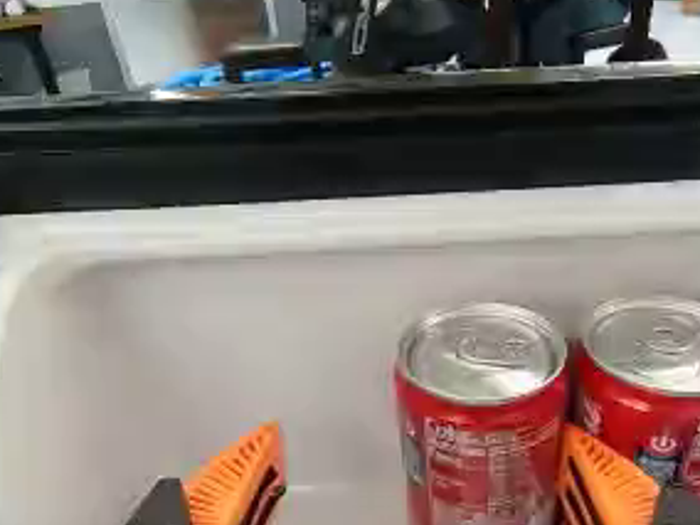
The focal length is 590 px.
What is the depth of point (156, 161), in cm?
17.8
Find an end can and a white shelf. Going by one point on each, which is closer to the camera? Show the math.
End can: pixel (484, 452), depth ≈ 17.8 cm
White shelf: pixel (154, 333), depth ≈ 21.2 cm
Depths: 17.8 < 21.2
Closer: end can
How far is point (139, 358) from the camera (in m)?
0.22
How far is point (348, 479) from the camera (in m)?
0.25
